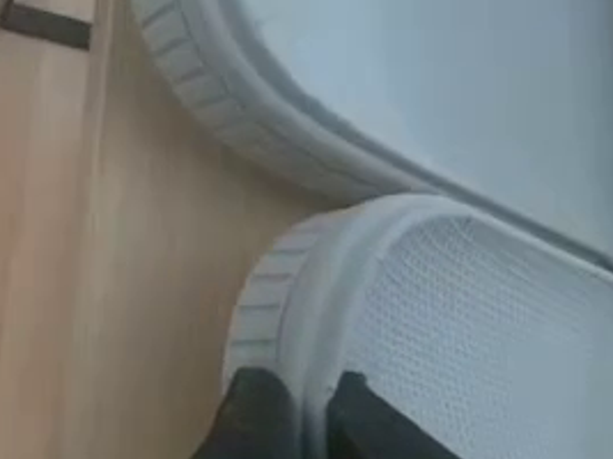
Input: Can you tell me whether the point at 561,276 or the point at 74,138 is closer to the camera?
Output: The point at 561,276
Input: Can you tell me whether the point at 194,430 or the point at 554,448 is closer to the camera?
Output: The point at 194,430
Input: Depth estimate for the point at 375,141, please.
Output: Approximately 0.141 meters
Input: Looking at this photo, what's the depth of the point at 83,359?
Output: Approximately 0.133 meters
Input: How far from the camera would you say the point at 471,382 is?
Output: Approximately 0.144 meters
